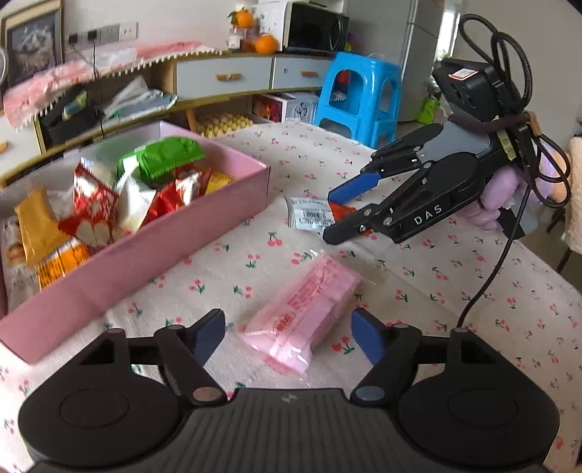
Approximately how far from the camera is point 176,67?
821mm

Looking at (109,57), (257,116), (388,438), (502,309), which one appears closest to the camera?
(388,438)

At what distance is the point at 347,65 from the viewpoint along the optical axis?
1121 millimetres

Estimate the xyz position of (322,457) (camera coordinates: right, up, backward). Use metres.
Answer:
(0.006, -0.041, -0.039)

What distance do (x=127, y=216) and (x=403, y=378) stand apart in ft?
0.649

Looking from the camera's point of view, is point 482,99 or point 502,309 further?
point 502,309

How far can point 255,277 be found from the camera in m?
0.199

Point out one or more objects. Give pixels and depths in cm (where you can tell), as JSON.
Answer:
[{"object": "blue plastic stool", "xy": [361, 97]}, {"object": "pink snack packet", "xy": [303, 310]}, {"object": "pink box", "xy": [201, 238], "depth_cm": 20.7}]

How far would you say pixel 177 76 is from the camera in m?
0.852

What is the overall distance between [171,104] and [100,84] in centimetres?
31.4

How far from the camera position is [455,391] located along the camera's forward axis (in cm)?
5.3

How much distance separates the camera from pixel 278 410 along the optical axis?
2.10 inches

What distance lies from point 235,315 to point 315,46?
142.8cm

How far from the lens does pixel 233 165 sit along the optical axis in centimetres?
26.6

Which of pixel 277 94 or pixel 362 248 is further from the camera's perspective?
pixel 277 94

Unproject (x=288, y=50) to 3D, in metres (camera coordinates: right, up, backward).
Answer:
(-0.010, 0.885, -1.100)

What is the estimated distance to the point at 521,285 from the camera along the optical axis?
220mm

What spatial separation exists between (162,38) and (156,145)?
1.154 meters
